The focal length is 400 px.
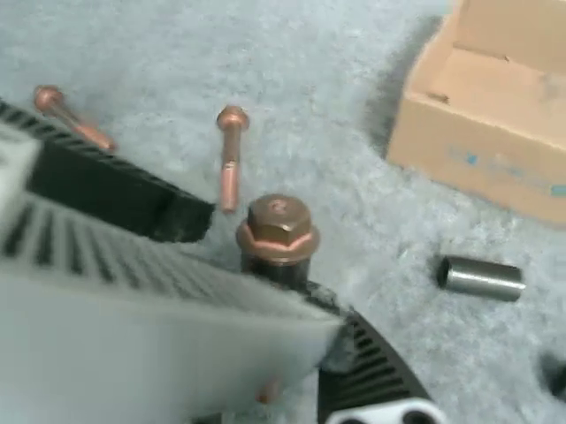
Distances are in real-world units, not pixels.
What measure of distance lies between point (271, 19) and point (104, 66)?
14.4cm

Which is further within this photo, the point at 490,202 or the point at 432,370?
the point at 490,202

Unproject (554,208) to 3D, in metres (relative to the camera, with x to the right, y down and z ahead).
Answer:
(0.140, -0.002, 0.214)

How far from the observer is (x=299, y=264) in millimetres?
98

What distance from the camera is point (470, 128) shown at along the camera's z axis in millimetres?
204

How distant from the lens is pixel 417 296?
0.197 meters

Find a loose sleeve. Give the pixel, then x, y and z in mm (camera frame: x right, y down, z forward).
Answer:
[482,276], at (90, 31, 189)

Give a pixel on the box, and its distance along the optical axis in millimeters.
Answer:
[495,150], 206 millimeters

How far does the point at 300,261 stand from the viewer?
0.316ft

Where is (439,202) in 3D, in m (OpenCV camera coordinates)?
(0.087, -0.006, 0.234)

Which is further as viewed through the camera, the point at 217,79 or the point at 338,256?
the point at 217,79

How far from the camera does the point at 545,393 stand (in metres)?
0.172

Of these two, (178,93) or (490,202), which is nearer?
(490,202)

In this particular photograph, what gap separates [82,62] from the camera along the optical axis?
11.88 inches

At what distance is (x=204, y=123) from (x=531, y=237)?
0.684 feet

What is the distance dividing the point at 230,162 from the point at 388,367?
0.173 meters

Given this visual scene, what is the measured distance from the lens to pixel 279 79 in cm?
29.8

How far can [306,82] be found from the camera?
0.297m

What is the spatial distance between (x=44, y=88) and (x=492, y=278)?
0.288 metres
